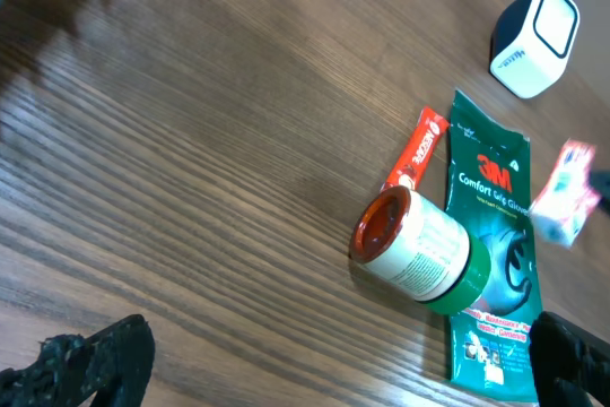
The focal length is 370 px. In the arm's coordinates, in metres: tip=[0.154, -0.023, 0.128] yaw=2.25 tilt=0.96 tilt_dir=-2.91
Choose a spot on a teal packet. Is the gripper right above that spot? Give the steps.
Teal packet: pixel (489, 171)
Where the gripper would land: (210, 340)
Offset right in the picture ≈ 0.262 m
Offset up in the picture ≈ 0.173 m
Picture right, in the arm's axes = (cos(yaw), sin(yaw)) = (cos(2.25), sin(2.25)) = (-0.628, 0.778)
Picture up, in the arm's axes = (-sin(yaw), cos(yaw)) = (-0.778, -0.628)
Move = offset right × picture right + offset up × picture up = 0.262 × (-0.628, 0.778) + 0.173 × (-0.778, -0.628) = (-0.299, 0.095) m
New position = tip + move = (0.154, -0.023) + (-0.299, 0.095) = (-0.145, 0.072) m
Length of the move = √((-0.299)² + 0.095²) = 0.314 m
Lined up (within 0.02 m)? 0.314 ≥ 0.02, so no
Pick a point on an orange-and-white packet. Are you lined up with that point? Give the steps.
Orange-and-white packet: pixel (408, 170)
Where the gripper would land: (210, 340)
Offset right in the picture ≈ 0.150 m
Offset up in the picture ≈ 0.146 m
Picture right, in the arm's axes = (cos(yaw), sin(yaw)) = (cos(2.25), sin(2.25)) = (-0.628, 0.778)
Picture up, in the arm's axes = (-sin(yaw), cos(yaw)) = (-0.778, -0.628)
Move = offset right × picture right + offset up × picture up = 0.150 × (-0.628, 0.778) + 0.146 × (-0.778, -0.628) = (-0.208, 0.025) m
New position = tip + move = (0.154, -0.023) + (-0.208, 0.025) = (-0.054, 0.002) m
Length of the move = √((-0.208)² + 0.025²) = 0.209 m
Lined up (within 0.02 m)? 0.209 ≥ 0.02, so no
